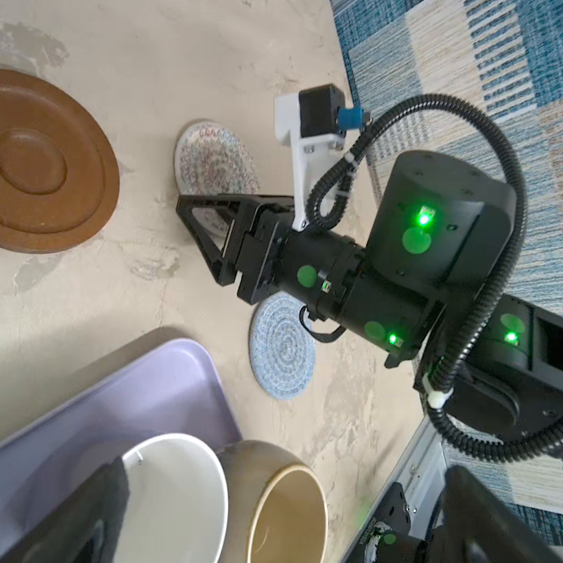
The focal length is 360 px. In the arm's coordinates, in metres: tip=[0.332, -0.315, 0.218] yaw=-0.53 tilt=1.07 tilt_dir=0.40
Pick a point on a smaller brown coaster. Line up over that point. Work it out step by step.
Smaller brown coaster: at (16, 162)
Going straight down, the gripper lands at: (41, 441)
Error right in the image ~ -0.044 m
Error up in the image ~ 0.157 m
Image right, in the arm's axes = (cos(yaw), sin(yaw)) = (cos(-0.53), sin(-0.53)) = (0.863, -0.506)
Image up, in the arm's axes = (-sin(yaw), cos(yaw)) = (0.506, 0.863)
Move = error right * image right + error up * image up = -0.044 * (0.863, -0.506) + 0.157 * (0.506, 0.863) = (0.041, 0.158) m
Goal = tip + move = (0.332, -0.315) + (0.041, 0.158) = (0.373, -0.157) m
Length of the move = sqrt(0.041**2 + 0.158**2) = 0.163 m
Lined up to begin with (within 0.02 m)? 0.163 >= 0.02, so no
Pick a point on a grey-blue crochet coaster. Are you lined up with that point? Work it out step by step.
Grey-blue crochet coaster: at (280, 340)
Going straight down, the gripper lands at: (41, 441)
Error right in the image ~ 0.210 m
Error up in the image ~ 0.081 m
Image right, in the arm's axes = (cos(yaw), sin(yaw)) = (cos(-0.53), sin(-0.53)) = (0.863, -0.506)
Image up, in the arm's axes = (-sin(yaw), cos(yaw)) = (0.506, 0.863)
Move = error right * image right + error up * image up = 0.210 * (0.863, -0.506) + 0.081 * (0.506, 0.863) = (0.222, -0.036) m
Goal = tip + move = (0.332, -0.315) + (0.222, -0.036) = (0.554, -0.351) m
Length of the move = sqrt(0.222**2 + (-0.036)**2) = 0.225 m
Lined up (within 0.02 m)? 0.225 >= 0.02, so no
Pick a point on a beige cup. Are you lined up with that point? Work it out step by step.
Beige cup: at (269, 562)
Going straight down, the gripper lands at: (41, 441)
Error right in the image ~ 0.150 m
Error up in the image ~ -0.085 m
Image right, in the arm's axes = (cos(yaw), sin(yaw)) = (cos(-0.53), sin(-0.53)) = (0.863, -0.506)
Image up, in the arm's axes = (-sin(yaw), cos(yaw)) = (0.506, 0.863)
Move = error right * image right + error up * image up = 0.150 * (0.863, -0.506) + (-0.085) * (0.506, 0.863) = (0.086, -0.149) m
Goal = tip + move = (0.332, -0.315) + (0.086, -0.149) = (0.418, -0.464) m
Length of the move = sqrt(0.086**2 + (-0.149)**2) = 0.172 m
Lined up (within 0.02 m)? 0.172 >= 0.02, so no
